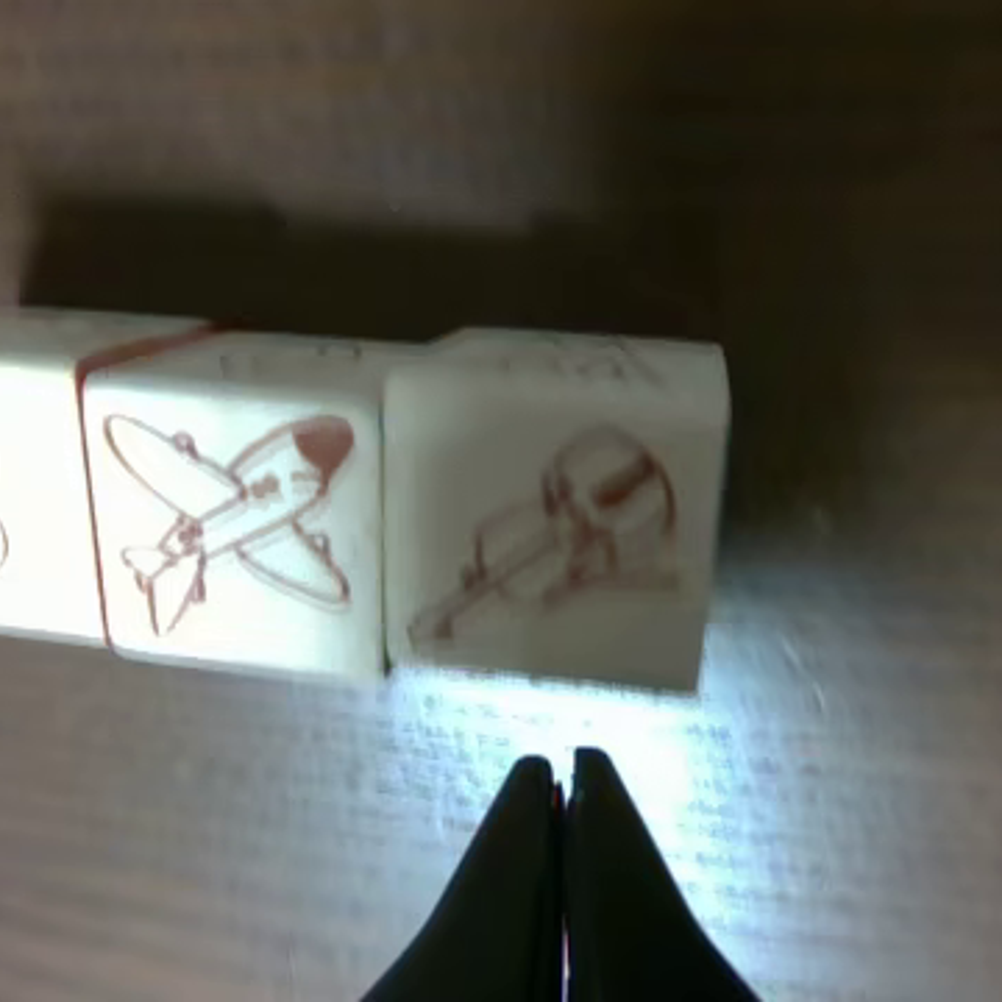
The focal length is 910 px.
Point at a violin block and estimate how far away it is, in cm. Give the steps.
Location: (558, 430)
Opposite edges: (384, 488), (717, 519)
Size in pixels = sqrt((717 - 384)^2 + (519 - 488)^2) = 334 px
Physical size: about 3.0 cm
Distance = focal length * physical size / size in pixels = 910 * 3.0 / 334 = 8.2 cm
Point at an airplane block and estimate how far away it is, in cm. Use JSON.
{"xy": [235, 421], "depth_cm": 8.3}
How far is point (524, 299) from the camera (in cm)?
10.6
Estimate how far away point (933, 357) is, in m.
0.100
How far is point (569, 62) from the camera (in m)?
0.098
